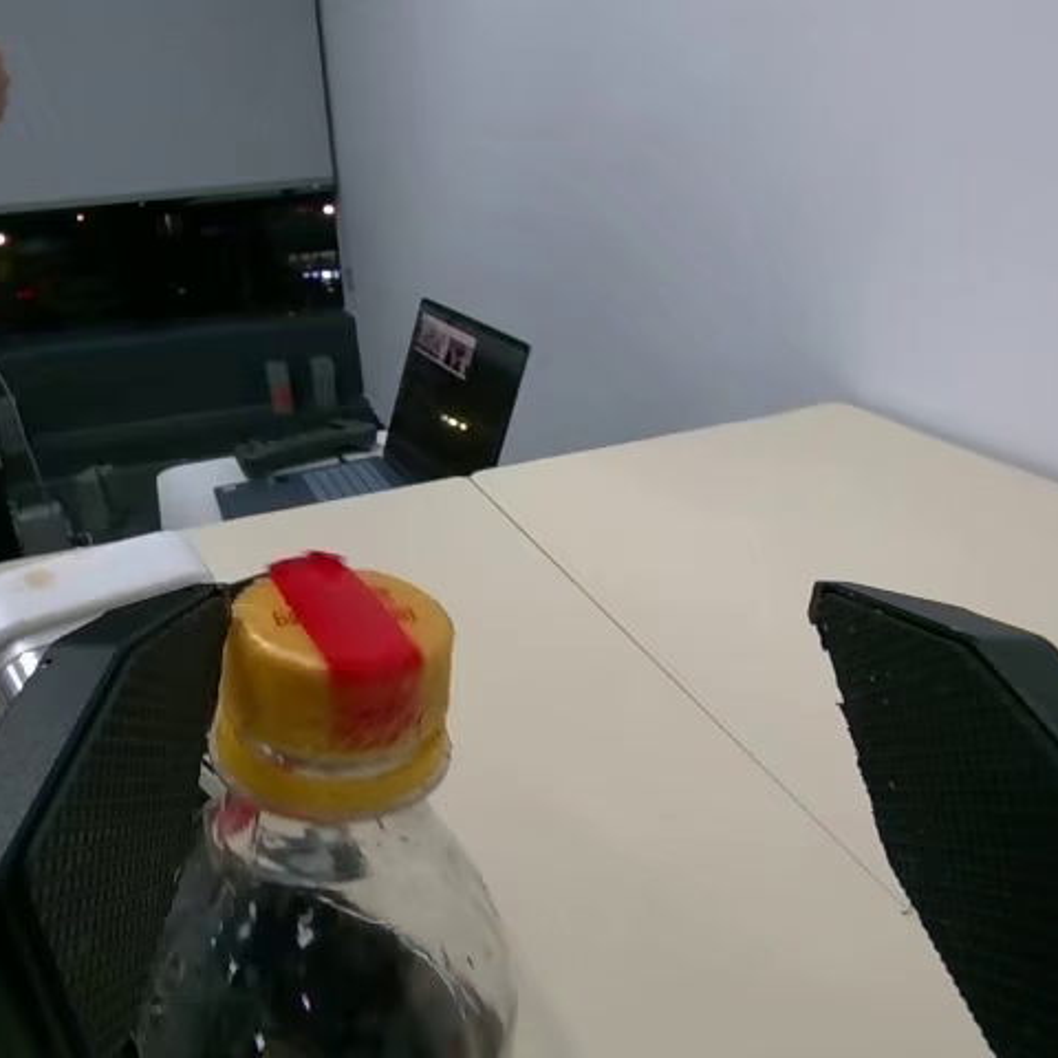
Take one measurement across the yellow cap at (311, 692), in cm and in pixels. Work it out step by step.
Real size ~ 2.6 cm
Endpoints: (221, 689), (447, 698)
Size in the image = sqrt((447 - 221)**2 + (698 - 689)**2) = 226 px
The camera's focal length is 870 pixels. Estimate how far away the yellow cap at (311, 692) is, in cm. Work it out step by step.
Distance from the camera = focal length * real size / size in the image = 870 * 2.6 / 226 = 10.0 cm
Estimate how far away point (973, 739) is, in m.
0.07
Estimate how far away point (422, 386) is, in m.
0.95
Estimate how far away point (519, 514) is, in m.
0.62
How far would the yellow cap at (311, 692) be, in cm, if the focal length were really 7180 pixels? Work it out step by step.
Distance from the camera = focal length * real size / size in the image = 7180 * 2.6 / 226 = 82.6 cm
